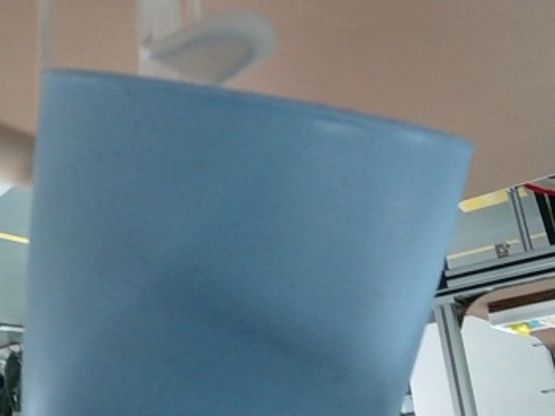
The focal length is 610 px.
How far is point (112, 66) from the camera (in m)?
0.396
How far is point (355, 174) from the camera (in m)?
0.085
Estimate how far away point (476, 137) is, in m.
0.552
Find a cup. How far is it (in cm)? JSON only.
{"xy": [219, 345], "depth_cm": 8.8}
